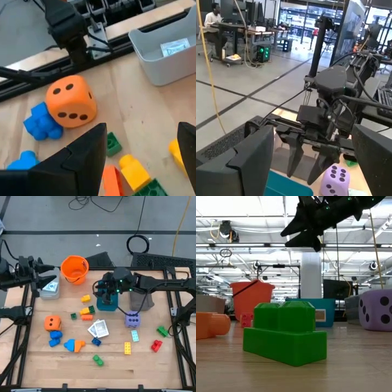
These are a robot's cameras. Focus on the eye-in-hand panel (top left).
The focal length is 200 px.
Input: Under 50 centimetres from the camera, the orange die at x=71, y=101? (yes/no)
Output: Yes.
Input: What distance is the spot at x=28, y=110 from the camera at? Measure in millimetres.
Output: Roughly 524 millimetres.
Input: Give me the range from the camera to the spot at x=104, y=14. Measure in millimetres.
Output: Roughly 2021 millimetres.
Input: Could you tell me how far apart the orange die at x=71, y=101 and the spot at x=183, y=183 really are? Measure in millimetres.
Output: Roughly 233 millimetres.
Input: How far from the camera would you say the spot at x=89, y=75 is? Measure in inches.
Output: Roughly 20.7 inches.
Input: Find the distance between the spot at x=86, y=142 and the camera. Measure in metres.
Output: Roughly 0.080 metres.
